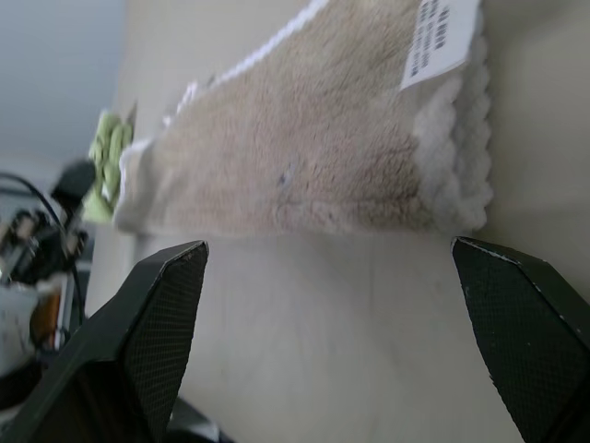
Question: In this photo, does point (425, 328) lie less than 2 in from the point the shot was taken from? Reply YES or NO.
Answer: NO

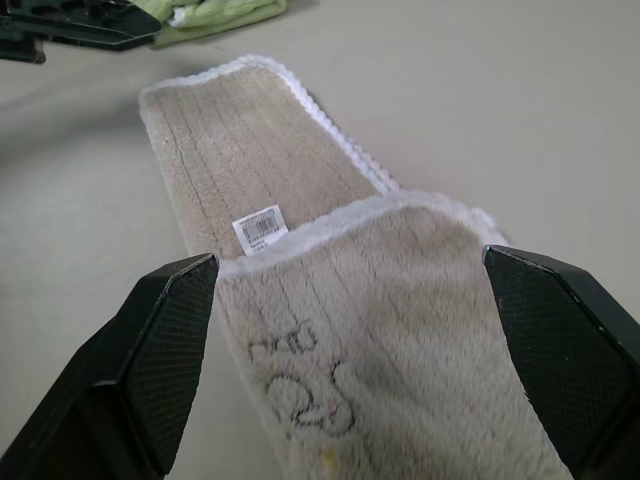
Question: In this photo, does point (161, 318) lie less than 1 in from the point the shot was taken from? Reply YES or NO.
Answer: NO

